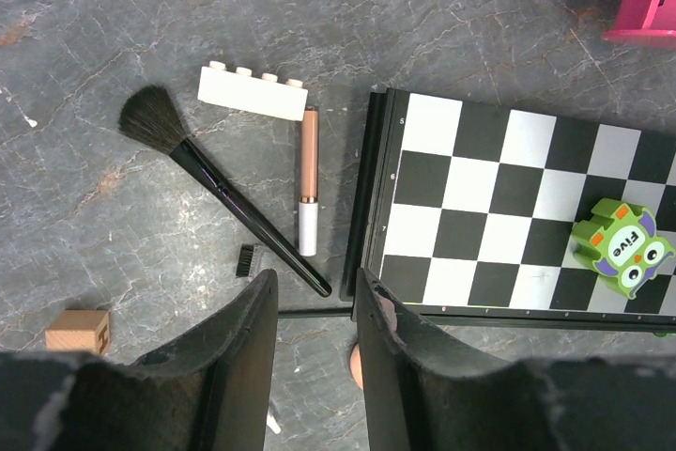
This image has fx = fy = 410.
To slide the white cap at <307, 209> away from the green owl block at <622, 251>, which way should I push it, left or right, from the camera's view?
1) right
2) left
2
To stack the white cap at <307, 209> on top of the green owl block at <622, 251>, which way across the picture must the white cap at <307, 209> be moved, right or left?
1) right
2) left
1
